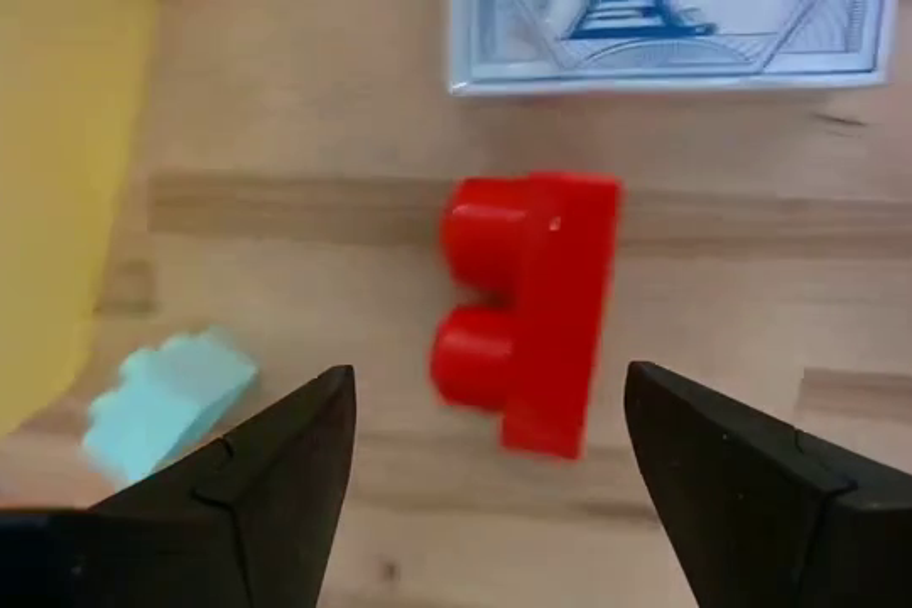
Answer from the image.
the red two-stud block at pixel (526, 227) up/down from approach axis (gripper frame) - up: 27 millimeters
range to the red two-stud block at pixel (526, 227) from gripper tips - 43 millimeters
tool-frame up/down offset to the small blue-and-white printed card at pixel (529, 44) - up: 67 millimeters
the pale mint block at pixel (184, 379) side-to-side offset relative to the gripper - left: 84 millimeters
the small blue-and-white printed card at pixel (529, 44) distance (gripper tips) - 79 millimeters
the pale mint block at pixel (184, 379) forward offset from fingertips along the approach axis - 40 millimeters
